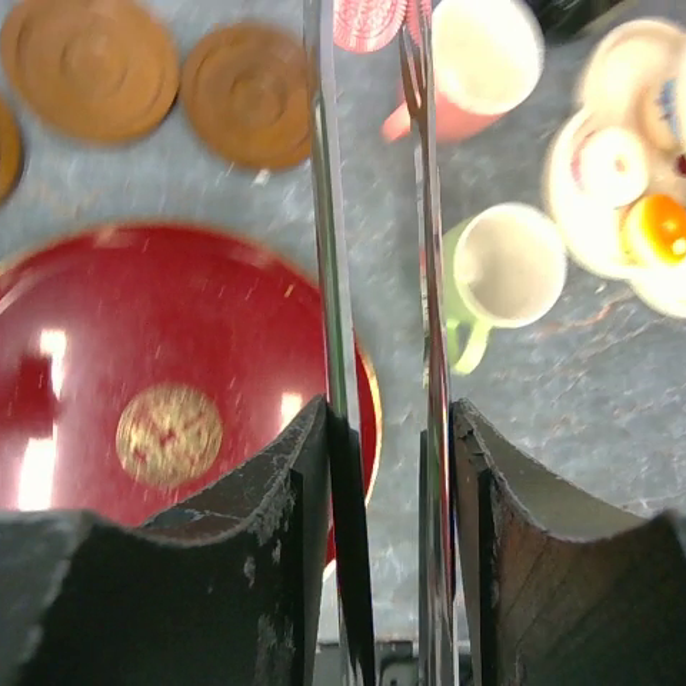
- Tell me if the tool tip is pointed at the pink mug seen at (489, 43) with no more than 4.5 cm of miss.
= No
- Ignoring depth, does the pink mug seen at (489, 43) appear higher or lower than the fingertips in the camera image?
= Higher
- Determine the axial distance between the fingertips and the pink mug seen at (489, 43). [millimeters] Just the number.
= 340
